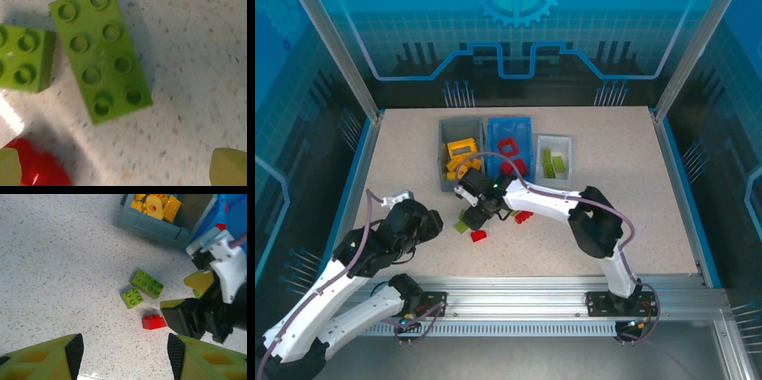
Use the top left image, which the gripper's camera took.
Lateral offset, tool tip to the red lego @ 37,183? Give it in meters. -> left 0.036 m
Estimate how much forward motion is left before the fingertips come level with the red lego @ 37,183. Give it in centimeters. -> ~1.9 cm
